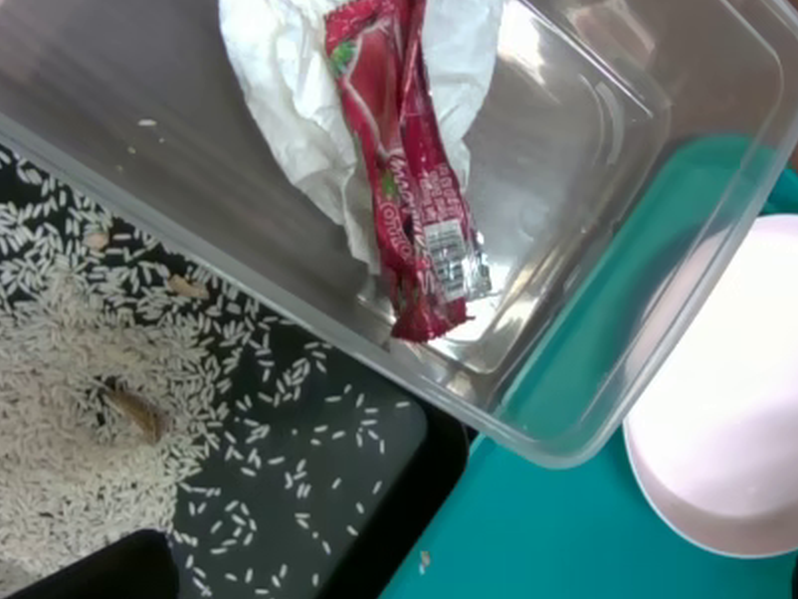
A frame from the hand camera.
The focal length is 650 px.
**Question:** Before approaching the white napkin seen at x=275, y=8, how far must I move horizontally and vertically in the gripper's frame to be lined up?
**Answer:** 0.079m to the left; 0.077m up

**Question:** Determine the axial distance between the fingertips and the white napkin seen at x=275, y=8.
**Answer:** 0.196m

